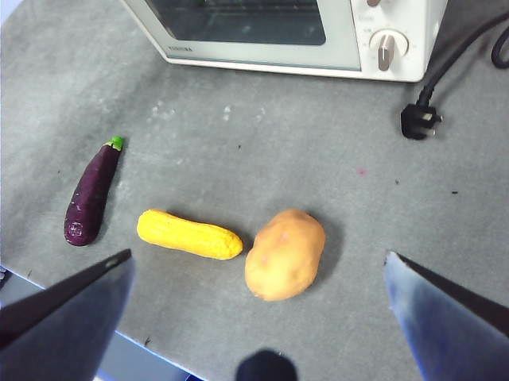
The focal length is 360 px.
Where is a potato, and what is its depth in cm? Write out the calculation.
Location: (283, 258)
Endpoints: (266, 299), (305, 213)
Size in pixels = √((305 − 266)² + (299 − 213)²) = 94 px
Real size ≈ 8.7 cm
Depth = focal length × real size ÷ size in pixels = 360 × 8.7 ÷ 94 = 33.3 cm
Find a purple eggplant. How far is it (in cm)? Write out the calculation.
Location: (85, 210)
Endpoints: (76, 245), (103, 144)
Size in pixels = √((103 − 76)² + (245 − 144)²) = 105 px
Real size ≈ 14.5 cm
Depth = focal length × real size ÷ size in pixels = 360 × 14.5 ÷ 105 = 49.7 cm
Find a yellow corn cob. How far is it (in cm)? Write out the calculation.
Location: (167, 230)
Endpoints: (186, 250), (193, 222)
Size in pixels = √((193 − 186)² + (250 − 222)²) = 29 px
Real size ≈ 3.2 cm
Depth = focal length × real size ÷ size in pixels = 360 × 3.2 ÷ 29 = 39.7 cm
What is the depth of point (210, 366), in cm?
35.4
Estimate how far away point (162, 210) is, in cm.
45.3
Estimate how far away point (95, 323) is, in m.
0.10
